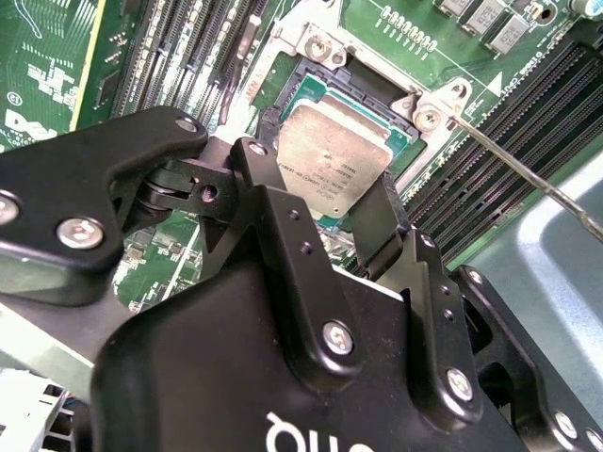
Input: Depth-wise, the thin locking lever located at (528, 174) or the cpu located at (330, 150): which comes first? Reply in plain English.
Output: Of the thin locking lever located at (528, 174) and the cpu located at (330, 150), nearest the camera position is the thin locking lever.
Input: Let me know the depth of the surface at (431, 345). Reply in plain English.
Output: From where the picture was taken, the surface at (431, 345) is about 3.1 inches away.
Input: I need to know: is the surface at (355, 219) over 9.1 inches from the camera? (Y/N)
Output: N.
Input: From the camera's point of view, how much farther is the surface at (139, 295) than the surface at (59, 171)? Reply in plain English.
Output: The extra depth of the surface at (139, 295) over the surface at (59, 171) is 5.2 inches.
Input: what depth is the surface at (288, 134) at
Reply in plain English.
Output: Looking through the camera, the surface at (288, 134) is about 5.3 inches away.
